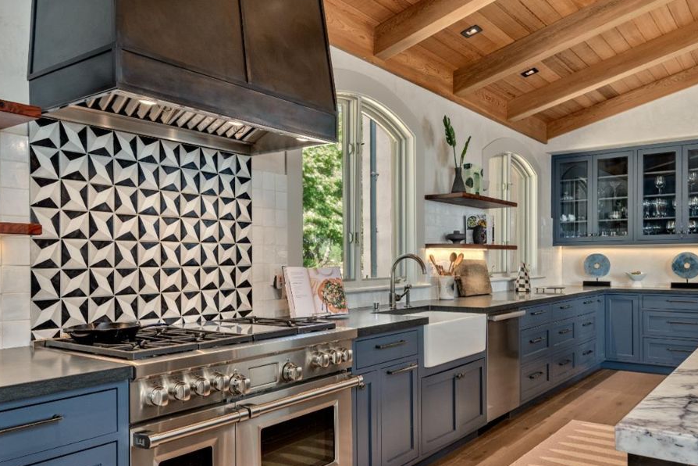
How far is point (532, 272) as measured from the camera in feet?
22.0

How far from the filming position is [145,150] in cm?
257

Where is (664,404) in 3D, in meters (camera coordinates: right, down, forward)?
(0.61, 0.33, 1.15)

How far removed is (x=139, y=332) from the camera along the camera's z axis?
2.38 meters

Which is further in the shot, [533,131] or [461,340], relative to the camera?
[533,131]

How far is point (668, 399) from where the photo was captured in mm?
1189

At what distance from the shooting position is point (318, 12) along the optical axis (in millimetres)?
2858

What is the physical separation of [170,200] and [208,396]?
104 centimetres

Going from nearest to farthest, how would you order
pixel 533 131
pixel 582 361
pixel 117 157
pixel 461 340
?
pixel 117 157, pixel 461 340, pixel 582 361, pixel 533 131

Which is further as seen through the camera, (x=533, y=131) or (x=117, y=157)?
(x=533, y=131)

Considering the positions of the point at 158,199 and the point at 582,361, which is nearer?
the point at 158,199

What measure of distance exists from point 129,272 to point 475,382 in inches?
87.9

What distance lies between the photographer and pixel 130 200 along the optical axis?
2.50 m

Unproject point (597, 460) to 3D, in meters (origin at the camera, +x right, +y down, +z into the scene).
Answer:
(1.43, 1.31, 3.40)

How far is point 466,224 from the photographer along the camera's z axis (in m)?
5.26

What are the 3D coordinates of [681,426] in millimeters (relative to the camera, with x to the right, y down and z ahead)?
(552, 323, 992)

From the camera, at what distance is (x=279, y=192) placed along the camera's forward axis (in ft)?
10.6

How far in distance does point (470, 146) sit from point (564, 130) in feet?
7.03

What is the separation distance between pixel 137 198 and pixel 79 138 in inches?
13.6

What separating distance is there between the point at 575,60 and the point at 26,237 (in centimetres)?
496

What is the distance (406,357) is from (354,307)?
880 mm

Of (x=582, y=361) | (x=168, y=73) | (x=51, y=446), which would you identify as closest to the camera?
(x=51, y=446)

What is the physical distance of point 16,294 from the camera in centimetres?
211
